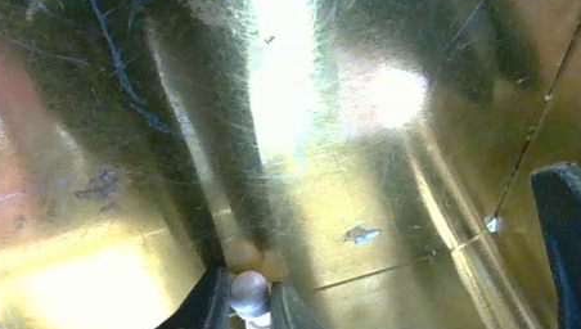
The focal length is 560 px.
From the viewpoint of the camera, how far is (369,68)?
0.324 feet

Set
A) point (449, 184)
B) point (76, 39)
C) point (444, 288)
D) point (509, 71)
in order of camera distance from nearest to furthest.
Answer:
1. point (76, 39)
2. point (509, 71)
3. point (449, 184)
4. point (444, 288)

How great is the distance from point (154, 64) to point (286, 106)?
0.025 m

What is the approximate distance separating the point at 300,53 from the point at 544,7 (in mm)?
41

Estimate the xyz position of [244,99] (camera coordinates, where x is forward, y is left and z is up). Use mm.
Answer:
(97, 8, 11)

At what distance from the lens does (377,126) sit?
111 mm

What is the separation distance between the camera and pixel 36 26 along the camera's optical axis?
0.252ft

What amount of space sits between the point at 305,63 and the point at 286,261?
0.219 feet

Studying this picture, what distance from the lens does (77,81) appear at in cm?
8.6

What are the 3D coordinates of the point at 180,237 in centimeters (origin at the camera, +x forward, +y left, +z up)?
(12.6, 2.6, -1.7)

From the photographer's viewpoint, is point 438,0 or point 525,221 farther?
point 525,221

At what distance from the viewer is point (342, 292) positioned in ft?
0.545

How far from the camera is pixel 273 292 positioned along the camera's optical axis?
0.130 meters

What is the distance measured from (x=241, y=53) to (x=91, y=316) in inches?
3.79

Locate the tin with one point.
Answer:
(82,279)

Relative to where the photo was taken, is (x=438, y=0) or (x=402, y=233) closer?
(x=438, y=0)

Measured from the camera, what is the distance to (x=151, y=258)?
0.428ft

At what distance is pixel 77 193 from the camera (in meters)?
0.106
